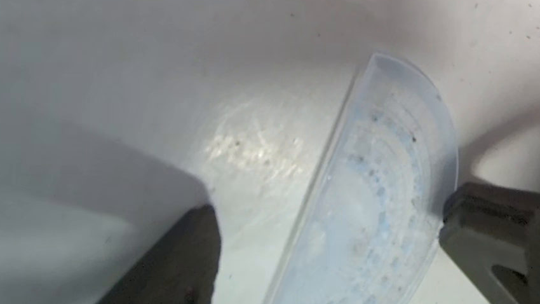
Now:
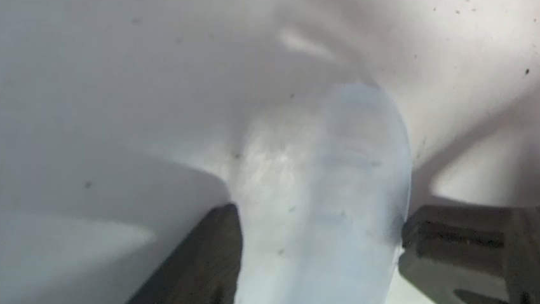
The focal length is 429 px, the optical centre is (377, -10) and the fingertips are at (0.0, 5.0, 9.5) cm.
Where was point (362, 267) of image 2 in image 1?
[405, 235]
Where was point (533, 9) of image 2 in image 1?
out of view
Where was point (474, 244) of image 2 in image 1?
[513, 221]
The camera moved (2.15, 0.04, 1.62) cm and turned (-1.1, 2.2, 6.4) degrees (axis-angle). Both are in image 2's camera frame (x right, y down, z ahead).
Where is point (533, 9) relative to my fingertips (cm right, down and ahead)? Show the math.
Match in image 1: out of view, so can't triangulate
Depth by eye ≈ 14.9 cm
Right of the camera = (x - centre x) * depth / focal length = (533 - 377) * 14.9 / 429 = 5.4 cm
Down from the camera = (y - centre y) * depth / focal length = (9 - (-10)) * 14.9 / 429 = 0.7 cm
Offset = (right, down, depth) - fingertips = (5.4, 0.7, 14.9) - (0.0, 5.0, 9.5) = (5.4, -4.3, 5.4) cm
Between the fingers? no
